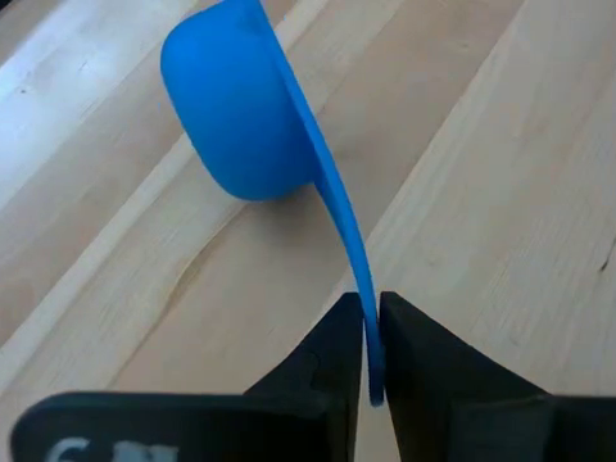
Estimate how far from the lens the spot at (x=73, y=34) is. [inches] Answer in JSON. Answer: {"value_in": 9.9}
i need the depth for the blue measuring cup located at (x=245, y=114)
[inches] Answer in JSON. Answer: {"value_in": 4.7}
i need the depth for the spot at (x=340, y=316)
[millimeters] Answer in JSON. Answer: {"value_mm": 88}
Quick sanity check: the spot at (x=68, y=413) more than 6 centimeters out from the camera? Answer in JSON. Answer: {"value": false}
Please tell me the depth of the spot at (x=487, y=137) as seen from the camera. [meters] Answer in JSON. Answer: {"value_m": 0.183}
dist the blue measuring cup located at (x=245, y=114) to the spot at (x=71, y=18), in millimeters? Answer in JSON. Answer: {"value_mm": 206}
